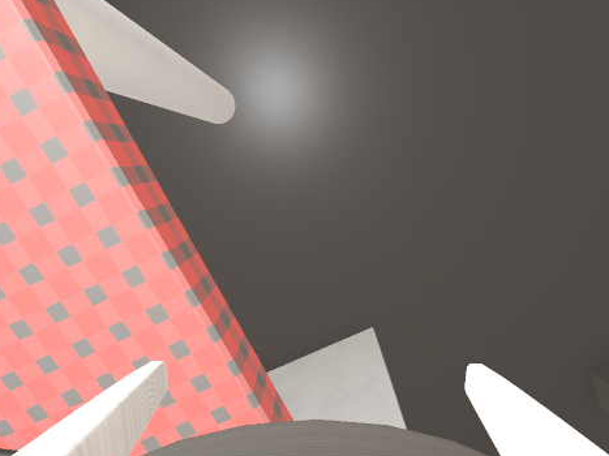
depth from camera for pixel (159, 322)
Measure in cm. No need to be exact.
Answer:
16 cm
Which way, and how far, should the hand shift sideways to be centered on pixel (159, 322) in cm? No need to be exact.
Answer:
6 cm left
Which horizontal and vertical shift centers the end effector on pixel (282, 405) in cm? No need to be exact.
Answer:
2 cm left and 6 cm down
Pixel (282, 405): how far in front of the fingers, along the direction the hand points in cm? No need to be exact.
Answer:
8 cm
